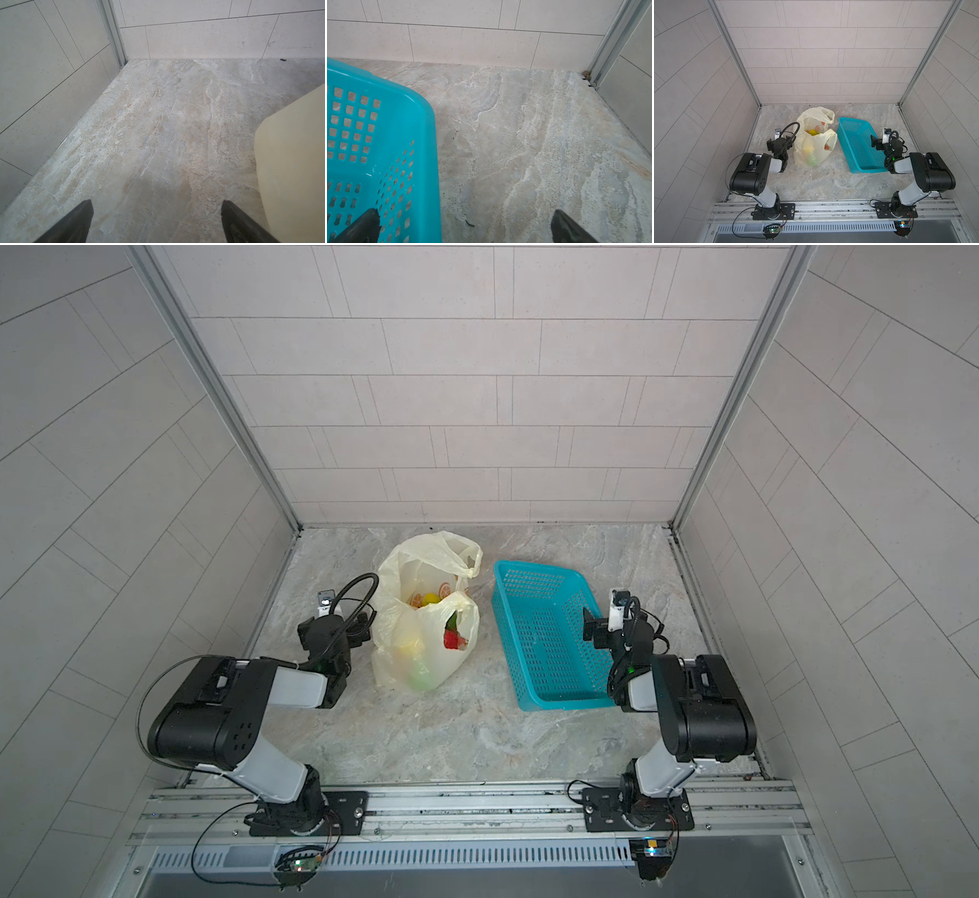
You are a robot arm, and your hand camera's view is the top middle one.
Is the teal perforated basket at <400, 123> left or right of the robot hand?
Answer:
left
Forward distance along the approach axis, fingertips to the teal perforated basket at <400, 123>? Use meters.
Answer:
0.082 m
